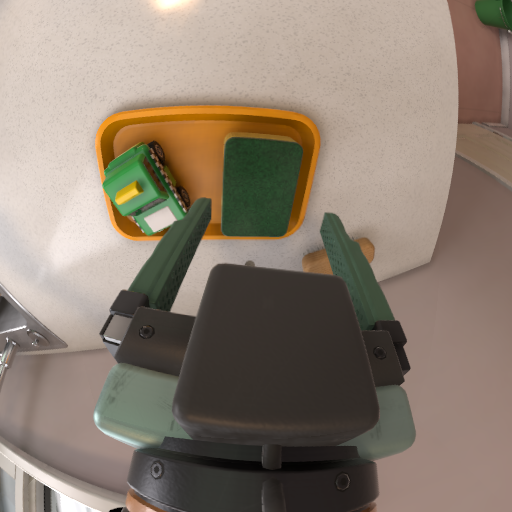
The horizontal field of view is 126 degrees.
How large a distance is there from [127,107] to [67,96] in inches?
2.76

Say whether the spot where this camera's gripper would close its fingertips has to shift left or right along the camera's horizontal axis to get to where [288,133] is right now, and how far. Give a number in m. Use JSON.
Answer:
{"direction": "right", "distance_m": 0.022}

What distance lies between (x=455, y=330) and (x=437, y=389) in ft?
0.332

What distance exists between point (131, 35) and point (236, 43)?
93mm

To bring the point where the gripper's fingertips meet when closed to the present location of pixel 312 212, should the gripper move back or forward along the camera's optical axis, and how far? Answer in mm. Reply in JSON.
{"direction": "forward", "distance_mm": 93}

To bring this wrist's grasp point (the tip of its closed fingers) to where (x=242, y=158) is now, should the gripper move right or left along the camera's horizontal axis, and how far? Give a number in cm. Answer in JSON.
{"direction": "left", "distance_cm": 1.9}

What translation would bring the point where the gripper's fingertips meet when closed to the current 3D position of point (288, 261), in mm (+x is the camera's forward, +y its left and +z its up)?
(137, -34, -37)

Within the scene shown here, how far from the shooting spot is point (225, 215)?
20.8 cm

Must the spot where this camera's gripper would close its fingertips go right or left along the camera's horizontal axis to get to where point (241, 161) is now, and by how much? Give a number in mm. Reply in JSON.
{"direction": "left", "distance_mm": 20}

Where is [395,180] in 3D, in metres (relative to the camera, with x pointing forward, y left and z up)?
(0.241, -0.171, 0.093)

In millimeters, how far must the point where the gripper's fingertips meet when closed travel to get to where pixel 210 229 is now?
97

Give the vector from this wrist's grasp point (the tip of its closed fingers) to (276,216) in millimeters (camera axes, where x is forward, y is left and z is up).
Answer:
(50, -11, 7)

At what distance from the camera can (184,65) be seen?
0.144 metres

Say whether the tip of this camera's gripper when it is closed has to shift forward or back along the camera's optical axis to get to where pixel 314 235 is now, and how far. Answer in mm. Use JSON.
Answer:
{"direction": "forward", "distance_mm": 115}

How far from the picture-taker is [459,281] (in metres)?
0.306

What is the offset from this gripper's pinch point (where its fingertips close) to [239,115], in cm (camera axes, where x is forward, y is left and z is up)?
(0.4, 2.2, 8.7)

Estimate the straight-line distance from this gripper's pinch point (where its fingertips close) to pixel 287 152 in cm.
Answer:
5.8

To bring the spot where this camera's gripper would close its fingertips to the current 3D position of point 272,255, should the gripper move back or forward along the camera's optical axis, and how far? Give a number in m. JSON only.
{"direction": "forward", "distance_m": 0.127}

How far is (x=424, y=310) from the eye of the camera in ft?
0.978

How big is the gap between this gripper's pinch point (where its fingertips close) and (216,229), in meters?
0.094
